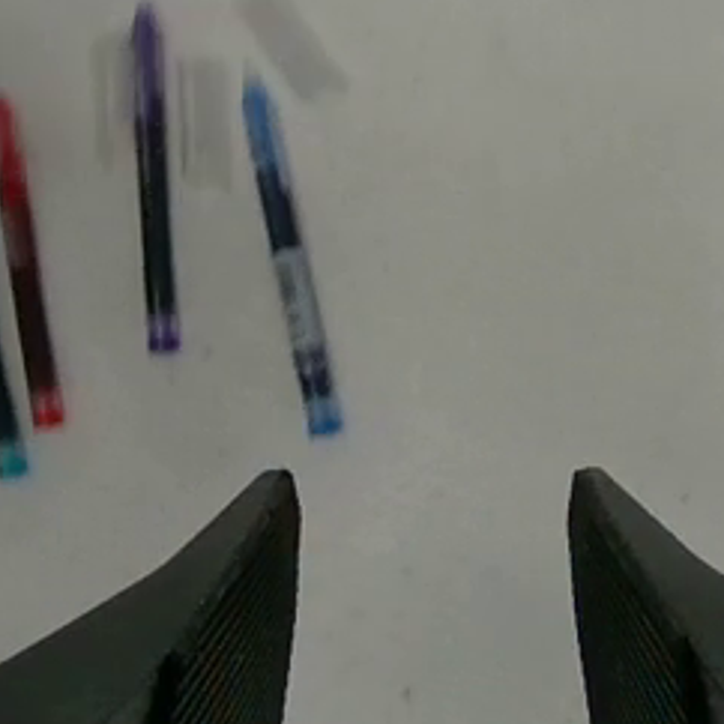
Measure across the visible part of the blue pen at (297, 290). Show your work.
Physical size ≈ 12.0 cm
Endpoints: (250, 70), (328, 435)
Size in pixels = √((328 - 250)² + (435 - 70)²) = 373 px
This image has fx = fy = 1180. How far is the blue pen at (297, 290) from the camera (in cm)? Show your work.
Depth = focal length × physical size / size in pixels = 1180 × 12.0 / 373 = 38.0 cm
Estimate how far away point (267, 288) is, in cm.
37.2
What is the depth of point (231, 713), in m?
0.097
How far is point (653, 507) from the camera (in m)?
0.335
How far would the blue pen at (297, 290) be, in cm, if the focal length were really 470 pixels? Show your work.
Depth = focal length × physical size / size in pixels = 470 × 12.0 / 373 = 15.1 cm
